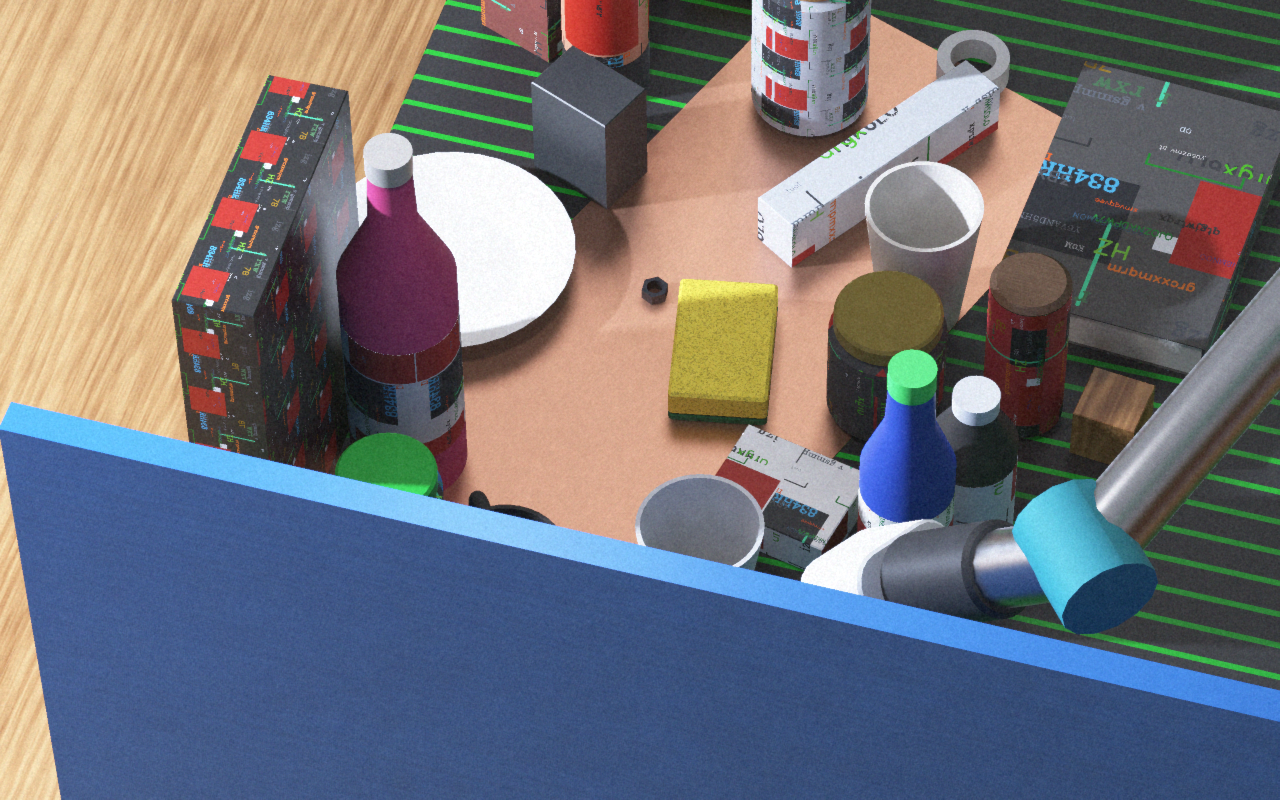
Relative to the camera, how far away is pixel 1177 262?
355.1cm

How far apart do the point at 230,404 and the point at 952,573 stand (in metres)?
0.50

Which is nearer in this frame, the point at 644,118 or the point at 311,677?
the point at 311,677

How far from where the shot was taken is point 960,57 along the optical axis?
370.5 centimetres

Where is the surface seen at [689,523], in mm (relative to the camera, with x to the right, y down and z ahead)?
(32, 79, 3402)

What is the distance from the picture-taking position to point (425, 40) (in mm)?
4633

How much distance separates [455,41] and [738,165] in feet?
0.75

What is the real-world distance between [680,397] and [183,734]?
0.48 metres

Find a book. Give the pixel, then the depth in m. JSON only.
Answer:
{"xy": [1151, 211], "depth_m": 3.579}

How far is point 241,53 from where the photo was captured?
462.6 centimetres

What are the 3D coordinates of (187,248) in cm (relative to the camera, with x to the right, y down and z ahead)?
(-38.0, -12.7, 448.9)

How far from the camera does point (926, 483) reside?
10.800 ft

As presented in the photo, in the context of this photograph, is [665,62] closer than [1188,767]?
No

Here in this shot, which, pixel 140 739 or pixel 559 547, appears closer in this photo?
pixel 559 547

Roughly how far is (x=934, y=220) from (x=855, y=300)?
121 millimetres

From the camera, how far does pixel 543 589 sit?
9.684 ft

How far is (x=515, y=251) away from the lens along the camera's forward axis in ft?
11.81

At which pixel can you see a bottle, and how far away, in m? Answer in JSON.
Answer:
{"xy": [401, 317], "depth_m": 3.327}

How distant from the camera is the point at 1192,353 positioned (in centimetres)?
351.6
